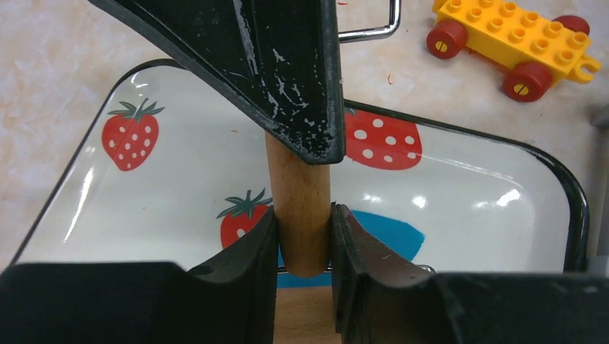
1. which one is more distant pixel x=441, y=119 or pixel x=63, y=136
Pixel x=63, y=136
2. Distance of pixel x=33, y=63 relative to pixel x=368, y=290?
39.8 cm
3. Work out whether pixel x=304, y=146 or pixel x=391, y=73 is the more distant one.
Pixel x=391, y=73
4. Between pixel x=31, y=140 and pixel x=304, y=146, how far is it?
30.8 cm
5. how far away is pixel x=33, y=63 from the camera in this shot
30.5 cm
6. Tell me the distance from the viewpoint to pixel x=31, y=140.
27.6 cm
